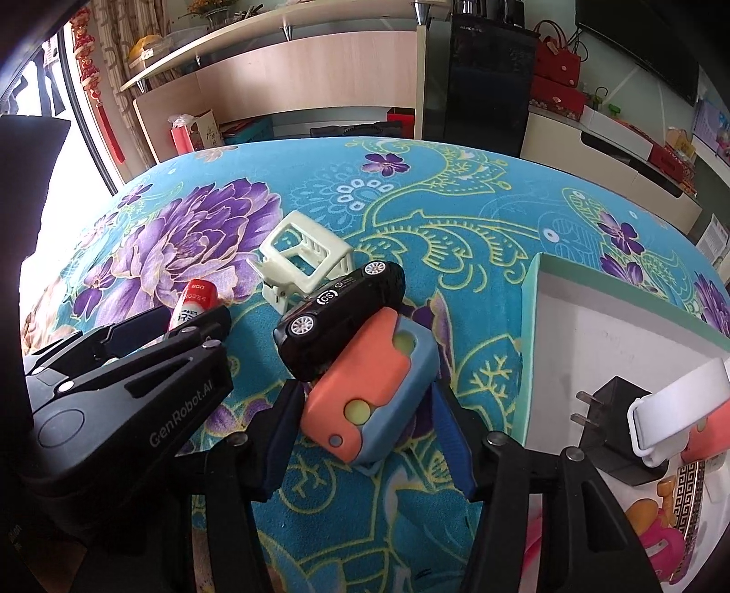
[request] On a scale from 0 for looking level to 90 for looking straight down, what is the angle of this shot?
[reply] 54°
